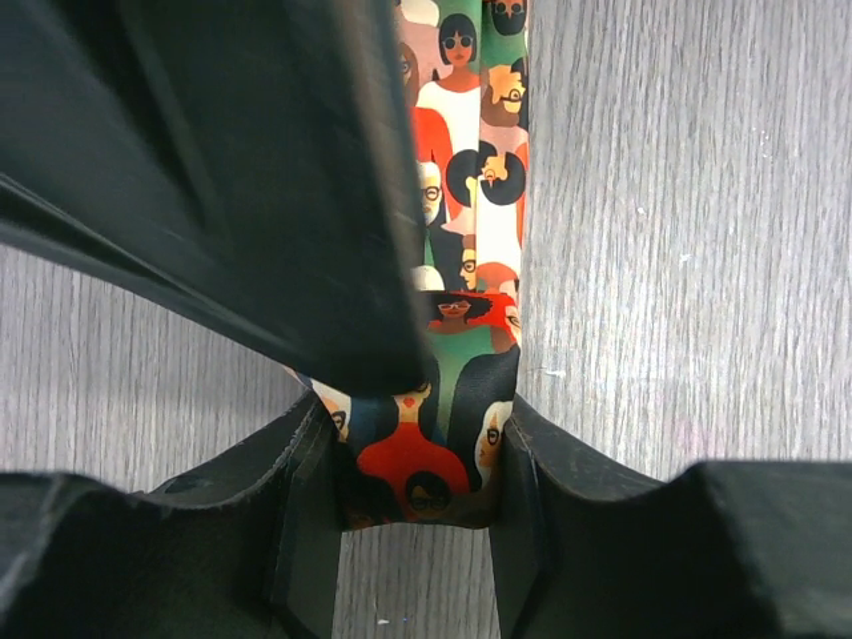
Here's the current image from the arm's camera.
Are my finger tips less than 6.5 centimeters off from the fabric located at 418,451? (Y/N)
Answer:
Y
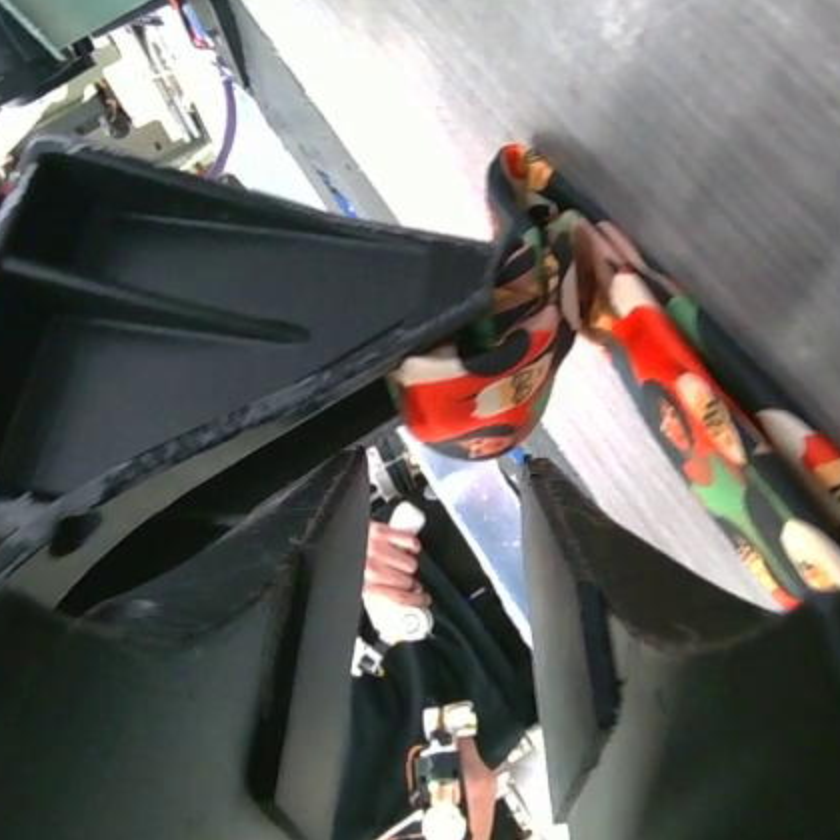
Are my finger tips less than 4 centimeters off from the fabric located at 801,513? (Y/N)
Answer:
N
